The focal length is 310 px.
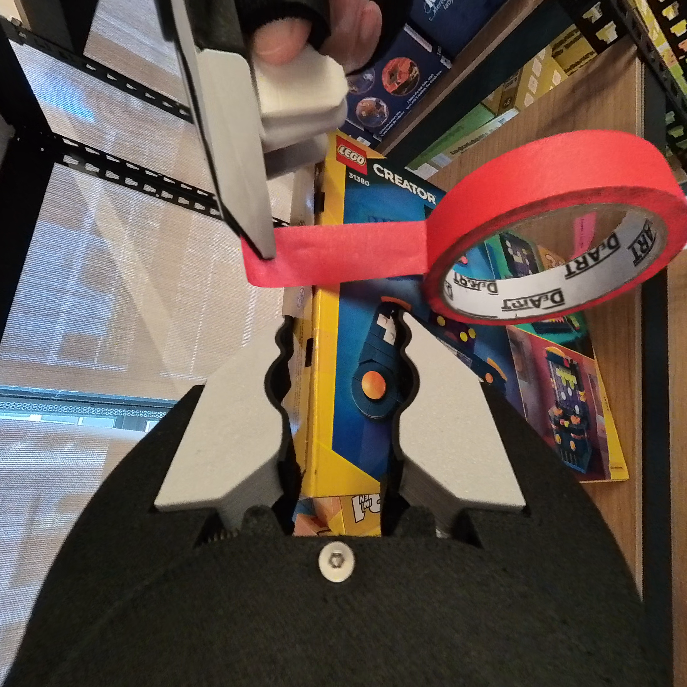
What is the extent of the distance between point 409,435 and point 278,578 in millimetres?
41

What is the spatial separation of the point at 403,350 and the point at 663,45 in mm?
891

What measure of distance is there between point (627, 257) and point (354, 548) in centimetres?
14.8

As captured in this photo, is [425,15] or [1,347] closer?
[425,15]

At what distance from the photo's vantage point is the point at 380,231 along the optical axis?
0.433 feet

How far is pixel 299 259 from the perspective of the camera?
131mm

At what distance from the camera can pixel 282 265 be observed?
5.12 inches

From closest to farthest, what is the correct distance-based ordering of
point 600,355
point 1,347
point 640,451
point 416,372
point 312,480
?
point 416,372 → point 312,480 → point 640,451 → point 600,355 → point 1,347

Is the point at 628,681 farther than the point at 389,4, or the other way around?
the point at 389,4

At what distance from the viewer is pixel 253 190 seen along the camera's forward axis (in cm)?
11.6

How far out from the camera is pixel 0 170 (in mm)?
504

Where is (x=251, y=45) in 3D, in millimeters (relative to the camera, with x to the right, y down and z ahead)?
(-32, -105, 110)

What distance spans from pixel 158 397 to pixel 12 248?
12.80 inches

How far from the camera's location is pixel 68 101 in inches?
21.90

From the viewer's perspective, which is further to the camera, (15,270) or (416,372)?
(15,270)

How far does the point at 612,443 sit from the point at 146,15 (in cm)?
102.0

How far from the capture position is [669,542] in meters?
0.239

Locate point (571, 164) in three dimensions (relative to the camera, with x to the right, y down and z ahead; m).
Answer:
(0.068, -0.053, 0.091)

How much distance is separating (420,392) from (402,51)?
24.85 inches

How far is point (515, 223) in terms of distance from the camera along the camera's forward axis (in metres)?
0.105

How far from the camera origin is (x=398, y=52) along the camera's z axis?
0.497m

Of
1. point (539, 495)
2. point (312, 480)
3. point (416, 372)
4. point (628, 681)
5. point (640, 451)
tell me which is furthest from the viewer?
point (640, 451)

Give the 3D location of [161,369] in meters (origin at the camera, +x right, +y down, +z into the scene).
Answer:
(-0.354, 0.052, 0.610)
